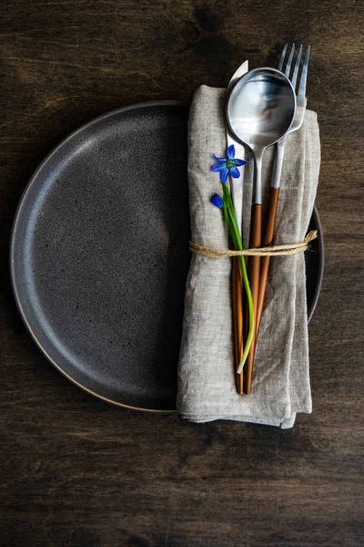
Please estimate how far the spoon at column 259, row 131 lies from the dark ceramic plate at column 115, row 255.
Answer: Approximately 128 mm.
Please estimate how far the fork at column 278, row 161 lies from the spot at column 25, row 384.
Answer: Approximately 233 mm.
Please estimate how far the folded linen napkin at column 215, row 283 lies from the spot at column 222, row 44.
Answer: Approximately 171 mm.
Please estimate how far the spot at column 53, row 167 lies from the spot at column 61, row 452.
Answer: Approximately 199 mm.
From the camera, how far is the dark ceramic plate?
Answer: Approximately 532 mm.
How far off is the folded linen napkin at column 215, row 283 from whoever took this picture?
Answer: Approximately 507 mm.
